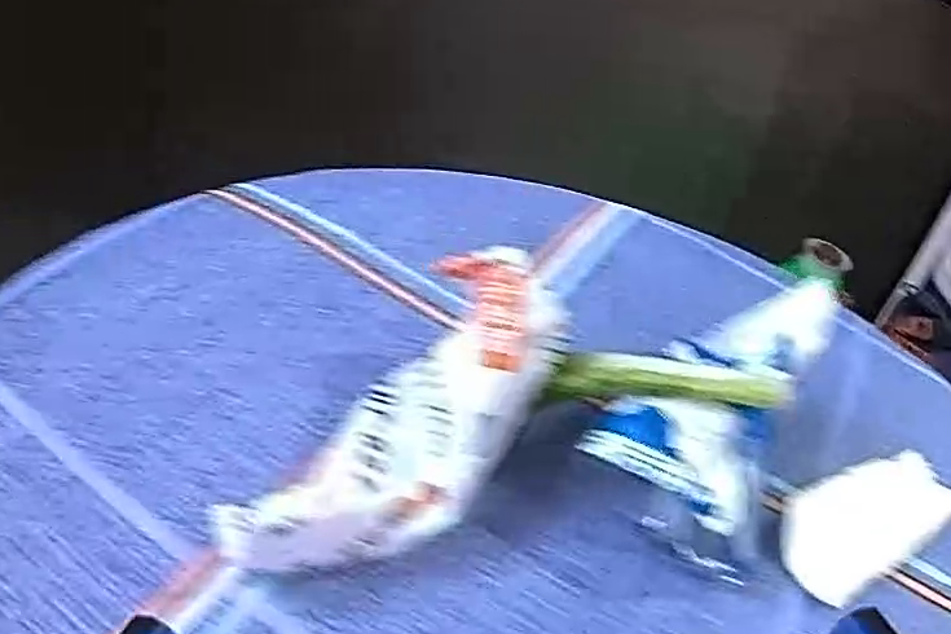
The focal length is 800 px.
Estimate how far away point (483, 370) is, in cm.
25.4
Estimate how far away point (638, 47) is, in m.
1.03
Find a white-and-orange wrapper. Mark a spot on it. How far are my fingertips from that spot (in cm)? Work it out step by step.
Where the fingertips would meet: at (507, 600), depth ≈ 13.1 cm
White-and-orange wrapper: at (417, 447), depth ≈ 25.4 cm
Ahead = object depth - fingertip depth = 25.4 - 13.1 = 12.3 cm
Right of the fingertips ≈ -2.9 cm
Down from the fingertips ≈ -1.8 cm
Total distance = sqrt(ahead^2 + right^2 + down^2) = sqrt(12.3^2 + (-2.9)^2 + (-1.8)^2) = 12.8 cm
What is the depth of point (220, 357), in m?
0.30
